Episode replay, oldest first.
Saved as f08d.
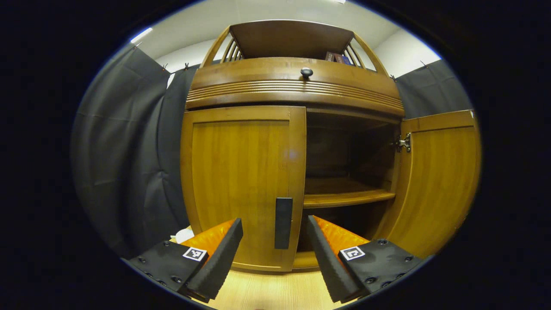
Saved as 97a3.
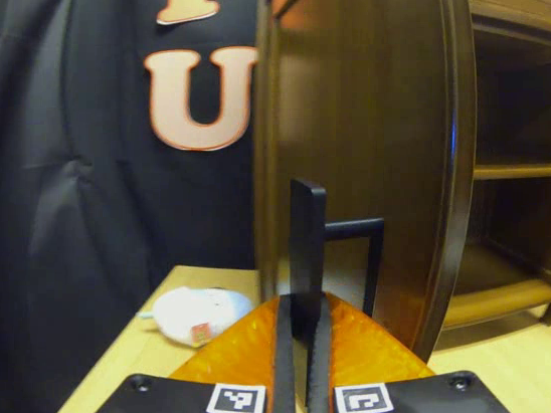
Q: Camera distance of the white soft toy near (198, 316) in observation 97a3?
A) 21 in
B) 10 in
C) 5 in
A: A
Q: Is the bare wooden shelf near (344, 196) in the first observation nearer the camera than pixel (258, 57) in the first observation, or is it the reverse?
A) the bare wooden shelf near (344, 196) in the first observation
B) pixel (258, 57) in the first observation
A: A
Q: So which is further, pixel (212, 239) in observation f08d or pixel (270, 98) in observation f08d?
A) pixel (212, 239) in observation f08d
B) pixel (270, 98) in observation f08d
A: B
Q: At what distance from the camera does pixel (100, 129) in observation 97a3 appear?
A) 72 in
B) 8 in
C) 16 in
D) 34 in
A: D
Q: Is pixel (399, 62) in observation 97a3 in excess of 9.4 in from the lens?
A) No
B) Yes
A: A
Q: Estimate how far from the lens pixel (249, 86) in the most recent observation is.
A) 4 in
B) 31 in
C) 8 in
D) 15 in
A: B
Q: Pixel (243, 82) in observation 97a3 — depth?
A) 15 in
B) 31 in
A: B
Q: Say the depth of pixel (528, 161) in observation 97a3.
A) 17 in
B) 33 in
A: A
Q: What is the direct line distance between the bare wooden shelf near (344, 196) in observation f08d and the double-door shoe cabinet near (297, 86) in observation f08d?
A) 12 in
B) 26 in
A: A
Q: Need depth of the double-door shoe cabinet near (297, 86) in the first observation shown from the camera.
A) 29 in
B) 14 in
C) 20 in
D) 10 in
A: D
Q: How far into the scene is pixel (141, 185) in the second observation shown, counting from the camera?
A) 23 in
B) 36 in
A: B
